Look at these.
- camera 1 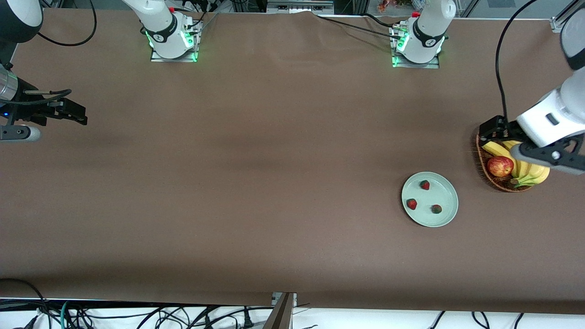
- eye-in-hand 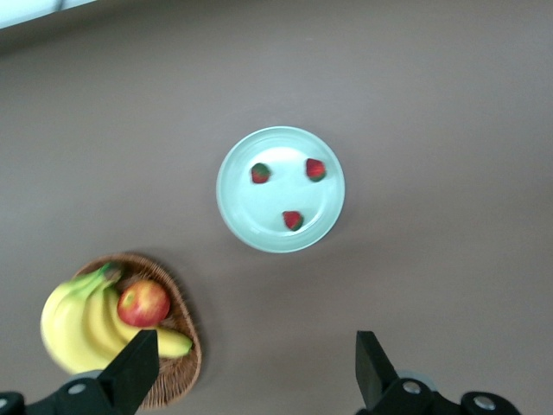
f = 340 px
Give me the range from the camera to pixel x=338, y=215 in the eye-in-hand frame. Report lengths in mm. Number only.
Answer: 530
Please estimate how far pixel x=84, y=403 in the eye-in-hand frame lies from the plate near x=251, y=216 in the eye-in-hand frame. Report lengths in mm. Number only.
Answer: 452
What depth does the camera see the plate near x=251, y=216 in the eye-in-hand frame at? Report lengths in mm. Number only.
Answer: 546
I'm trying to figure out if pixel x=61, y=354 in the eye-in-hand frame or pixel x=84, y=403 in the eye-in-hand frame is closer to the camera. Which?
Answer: pixel x=84, y=403 in the eye-in-hand frame
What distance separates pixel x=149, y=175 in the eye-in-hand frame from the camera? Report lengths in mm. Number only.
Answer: 554
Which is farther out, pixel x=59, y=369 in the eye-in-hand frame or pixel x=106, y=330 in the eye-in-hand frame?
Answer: pixel x=59, y=369 in the eye-in-hand frame
